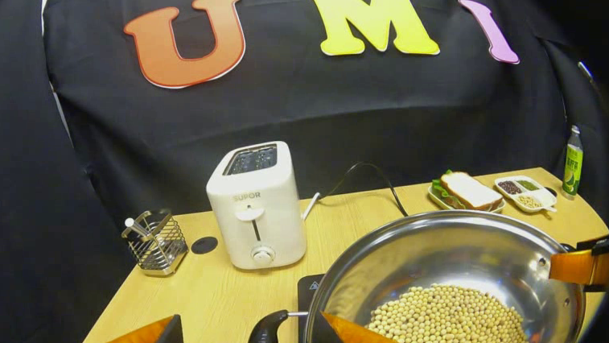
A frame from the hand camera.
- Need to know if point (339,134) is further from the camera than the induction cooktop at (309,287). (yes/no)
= yes
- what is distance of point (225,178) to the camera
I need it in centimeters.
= 33.0
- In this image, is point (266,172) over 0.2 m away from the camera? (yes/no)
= yes
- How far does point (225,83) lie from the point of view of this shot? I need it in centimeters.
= 54.6
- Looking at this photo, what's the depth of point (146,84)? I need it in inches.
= 19.9
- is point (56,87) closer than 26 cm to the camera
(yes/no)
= no
